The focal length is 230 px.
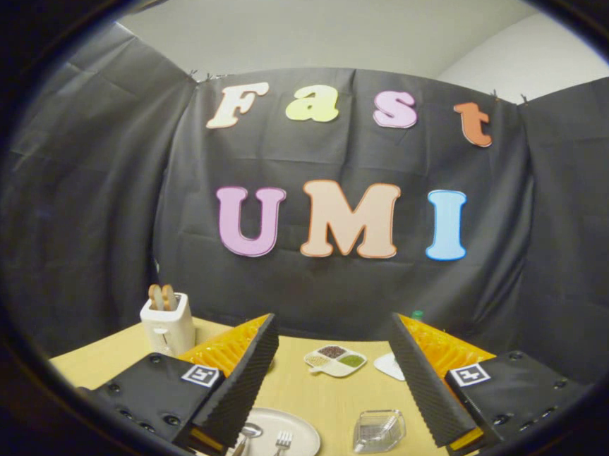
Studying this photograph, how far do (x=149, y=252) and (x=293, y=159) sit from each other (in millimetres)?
903

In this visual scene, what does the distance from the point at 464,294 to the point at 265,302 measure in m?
0.769

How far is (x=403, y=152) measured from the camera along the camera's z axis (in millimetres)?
801

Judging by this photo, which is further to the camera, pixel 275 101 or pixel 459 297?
pixel 275 101

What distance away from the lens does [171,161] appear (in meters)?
1.023

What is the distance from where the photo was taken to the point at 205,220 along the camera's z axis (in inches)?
37.16

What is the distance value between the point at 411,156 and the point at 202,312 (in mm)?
1183

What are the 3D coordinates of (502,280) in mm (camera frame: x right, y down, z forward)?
(760, 242, 637)

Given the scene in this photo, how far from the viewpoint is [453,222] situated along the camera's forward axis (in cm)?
72.6

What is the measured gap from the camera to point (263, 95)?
3.140 ft

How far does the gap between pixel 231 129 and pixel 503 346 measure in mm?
1698

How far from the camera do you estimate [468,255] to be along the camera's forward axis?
27.52 inches

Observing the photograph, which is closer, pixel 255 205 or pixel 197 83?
pixel 255 205

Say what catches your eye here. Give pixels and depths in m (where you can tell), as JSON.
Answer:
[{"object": "bench", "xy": [315, 397], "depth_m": 0.410}, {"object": "spoon", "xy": [248, 433]}, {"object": "wire cutlery holder", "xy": [378, 430]}, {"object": "divided dish", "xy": [336, 359], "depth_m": 0.576}, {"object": "plate", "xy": [300, 434]}, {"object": "toaster", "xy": [167, 323], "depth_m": 0.497}]

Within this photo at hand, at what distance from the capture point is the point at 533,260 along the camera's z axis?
57.9cm

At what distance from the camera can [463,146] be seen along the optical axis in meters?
0.742

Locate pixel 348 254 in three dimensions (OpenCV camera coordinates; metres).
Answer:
(0.155, 0.108, 0.815)

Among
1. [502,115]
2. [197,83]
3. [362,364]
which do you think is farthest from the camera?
[197,83]
